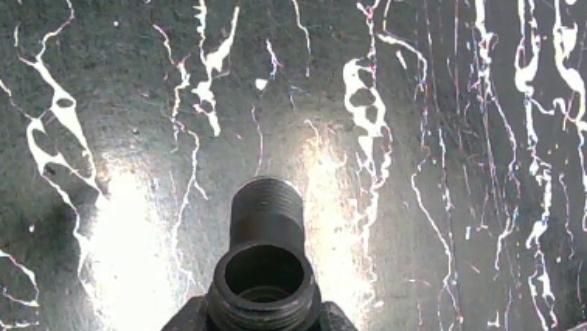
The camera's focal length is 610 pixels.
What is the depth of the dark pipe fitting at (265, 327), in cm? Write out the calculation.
True span ≈ 2.2 cm
Endpoints: (210, 327), (317, 327)
Apparent span = 317 - 210 = 107 px
Depth = focal length * true span / apparent span = 610 * 2.2 / 107 = 12.5 cm
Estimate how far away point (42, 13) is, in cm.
26.1
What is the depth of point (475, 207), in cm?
38.0
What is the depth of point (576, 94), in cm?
41.3
